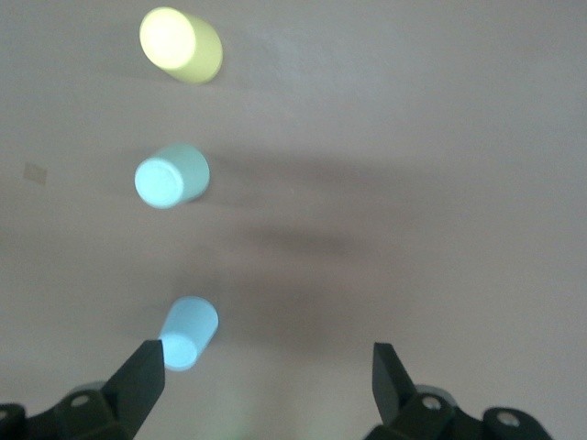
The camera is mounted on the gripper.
- If the image is split into two equal columns numbered 0 and 1 from the right, which holds the yellow cup at (180,43), column 1 or column 0?
= column 1
- In a selfie-style mirrored version of this photo, is the light blue cup at (171,178) on the left side?
= no
- Suppose the image is a map with north at the top. Is the yellow cup at (180,43) north of the light blue cup at (171,178)?
= yes
